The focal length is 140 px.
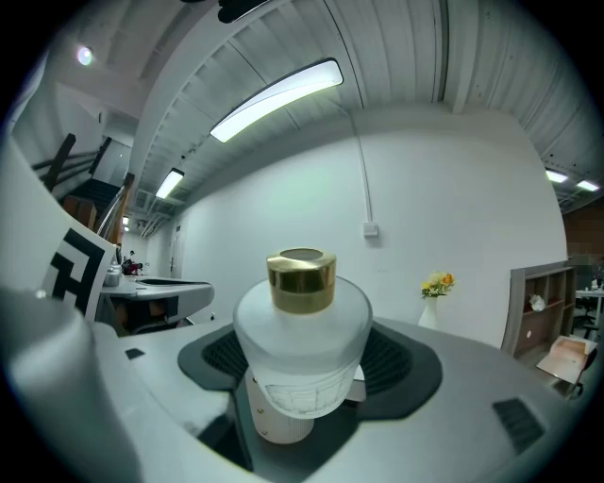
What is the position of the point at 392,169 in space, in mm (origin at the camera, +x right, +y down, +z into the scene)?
(627, -525, 853)

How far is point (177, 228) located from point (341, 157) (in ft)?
11.833

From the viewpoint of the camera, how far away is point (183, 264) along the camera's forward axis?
2.198 m

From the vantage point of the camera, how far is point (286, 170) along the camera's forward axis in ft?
4.263

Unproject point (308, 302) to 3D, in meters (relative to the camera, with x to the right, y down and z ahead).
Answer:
(0.002, 0.026, 0.061)

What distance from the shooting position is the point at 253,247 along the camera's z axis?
1.335m

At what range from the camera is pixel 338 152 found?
3.514ft

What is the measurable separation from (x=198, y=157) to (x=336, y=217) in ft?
7.072

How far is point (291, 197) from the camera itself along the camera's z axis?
3.982ft

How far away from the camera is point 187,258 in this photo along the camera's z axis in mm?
2127

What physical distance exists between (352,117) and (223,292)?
2.307 meters

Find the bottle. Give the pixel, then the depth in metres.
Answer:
[302, 355], 0.050 metres

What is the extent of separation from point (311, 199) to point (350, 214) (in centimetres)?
34.2

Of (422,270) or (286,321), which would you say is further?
(422,270)

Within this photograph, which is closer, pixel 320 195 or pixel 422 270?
pixel 422 270

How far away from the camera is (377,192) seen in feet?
2.898

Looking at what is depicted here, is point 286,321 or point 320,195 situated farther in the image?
point 320,195

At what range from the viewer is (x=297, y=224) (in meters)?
1.136
